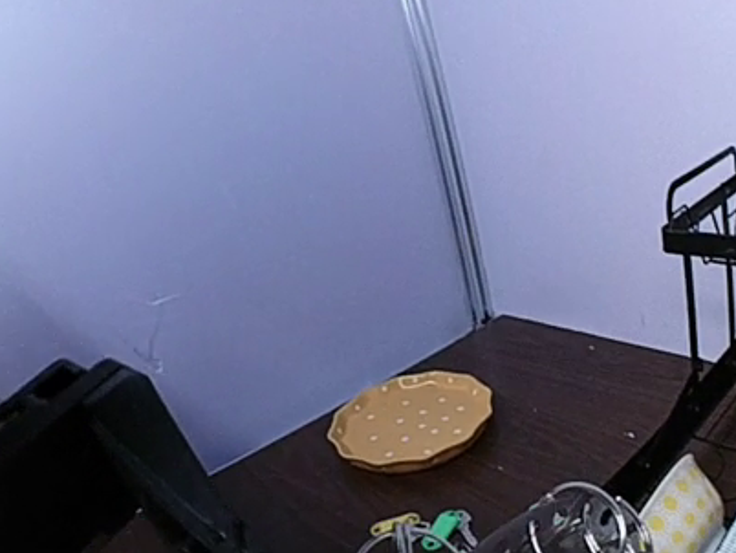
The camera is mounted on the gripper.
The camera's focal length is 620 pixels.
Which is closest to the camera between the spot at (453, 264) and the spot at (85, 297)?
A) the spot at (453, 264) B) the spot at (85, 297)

B

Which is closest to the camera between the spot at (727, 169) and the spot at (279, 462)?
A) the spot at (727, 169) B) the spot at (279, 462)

A

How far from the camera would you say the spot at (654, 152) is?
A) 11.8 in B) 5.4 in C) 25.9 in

C

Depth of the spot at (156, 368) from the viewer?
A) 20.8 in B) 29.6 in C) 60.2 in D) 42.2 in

B

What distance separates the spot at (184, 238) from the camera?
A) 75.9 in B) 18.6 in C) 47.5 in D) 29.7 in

D

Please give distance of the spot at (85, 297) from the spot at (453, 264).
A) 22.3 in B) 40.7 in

A

